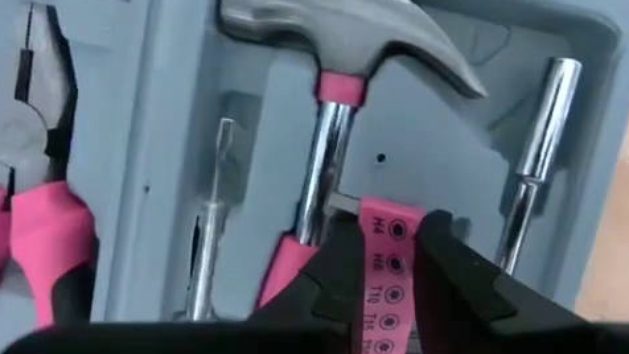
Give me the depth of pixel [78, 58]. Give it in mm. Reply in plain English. Pixel [78, 58] has a depth from the camera of 130 millimeters.
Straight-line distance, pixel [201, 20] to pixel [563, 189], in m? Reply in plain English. The real-world distance between pixel [201, 20] and pixel [563, 189] is approximately 0.110 meters.
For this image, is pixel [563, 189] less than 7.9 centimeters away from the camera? no
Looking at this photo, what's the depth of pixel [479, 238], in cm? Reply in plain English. Relative to the camera, pixel [479, 238] sits at a depth of 12.1 centimeters.
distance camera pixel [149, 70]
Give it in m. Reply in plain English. From where the picture was taken, pixel [149, 70] is about 0.127 meters away.
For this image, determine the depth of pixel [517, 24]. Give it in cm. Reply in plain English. Pixel [517, 24] has a depth from the camera of 11.3 centimeters.
